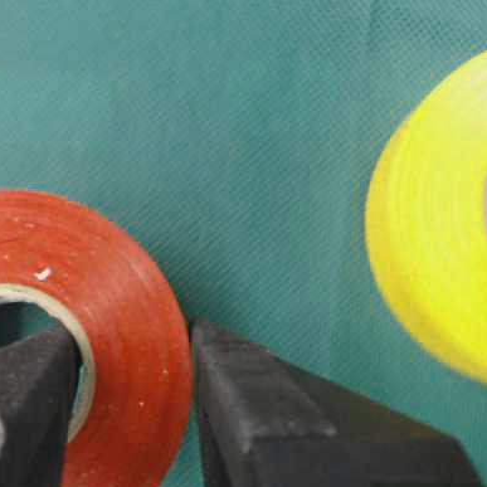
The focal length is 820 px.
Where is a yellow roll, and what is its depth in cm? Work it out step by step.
Pixel: (452, 279)
Edges: (458, 69), (458, 369)
Span in pixels = 369 − 69 = 300 px
Actual span ≈ 6.2 cm
Distance from the camera = focal length × actual span ÷ span in pixels = 820 × 6.2 ÷ 300 = 16.9 cm
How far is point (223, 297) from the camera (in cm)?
18.2
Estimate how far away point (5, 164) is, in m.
0.18
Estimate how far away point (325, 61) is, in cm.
18.6
